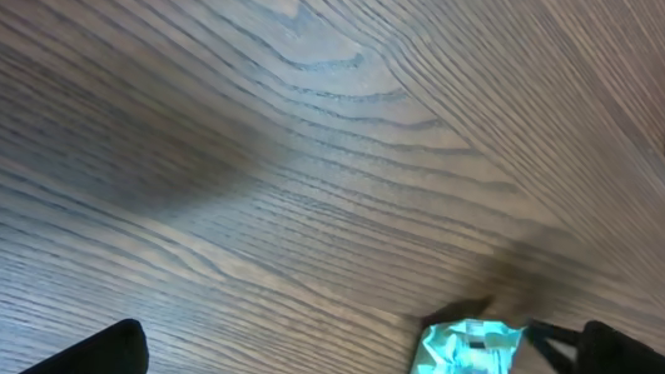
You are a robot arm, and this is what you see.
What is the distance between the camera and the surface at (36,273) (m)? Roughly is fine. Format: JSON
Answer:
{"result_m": 0.19}
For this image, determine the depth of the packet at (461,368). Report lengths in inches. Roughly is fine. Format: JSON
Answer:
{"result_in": 10}
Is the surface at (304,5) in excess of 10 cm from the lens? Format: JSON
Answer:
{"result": true}
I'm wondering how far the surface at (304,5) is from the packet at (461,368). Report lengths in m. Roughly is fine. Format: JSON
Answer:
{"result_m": 0.24}
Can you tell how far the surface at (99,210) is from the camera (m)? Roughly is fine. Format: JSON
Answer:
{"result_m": 0.19}
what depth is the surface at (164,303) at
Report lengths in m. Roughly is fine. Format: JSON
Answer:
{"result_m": 0.21}
